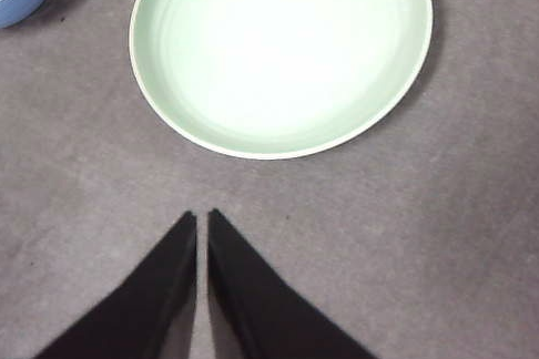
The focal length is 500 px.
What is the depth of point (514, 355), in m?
0.256
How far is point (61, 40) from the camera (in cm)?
40.2
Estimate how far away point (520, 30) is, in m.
0.319
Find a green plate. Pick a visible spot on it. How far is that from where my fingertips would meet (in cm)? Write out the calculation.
Where the fingertips would meet: at (203, 227), depth ≈ 12.3 cm
Green plate: at (281, 30), depth ≈ 35.2 cm
Ahead = object depth - fingertip depth = 35.2 - 12.3 = 22.9 cm
Right of the fingertips ≈ 5.6 cm
Down from the fingertips ≈ -8.4 cm
Distance = √(ahead² + right² + down²) = √(22.9² + 5.6² + (-8.4)²) = 25.0 cm
